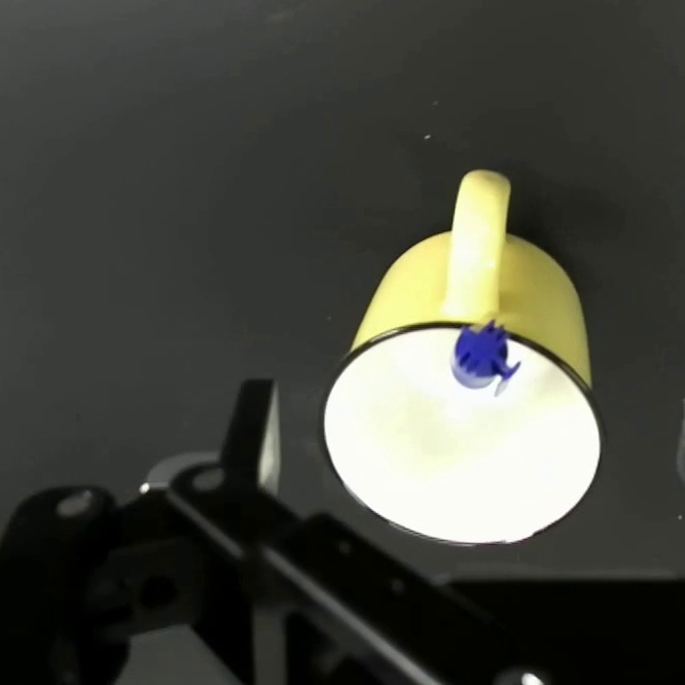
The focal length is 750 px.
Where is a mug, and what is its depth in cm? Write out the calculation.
Pixel: (465, 460)
Edges: (414, 532), (546, 254)
Size in the image = √((546 - 414)² + (532 - 254)²) = 308 px
Actual size ≈ 12.0 cm
Depth = focal length × actual size / size in the image = 750 × 12.0 / 308 = 29.2 cm
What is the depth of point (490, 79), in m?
0.281
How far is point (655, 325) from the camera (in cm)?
31.8
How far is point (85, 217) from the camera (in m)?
0.354
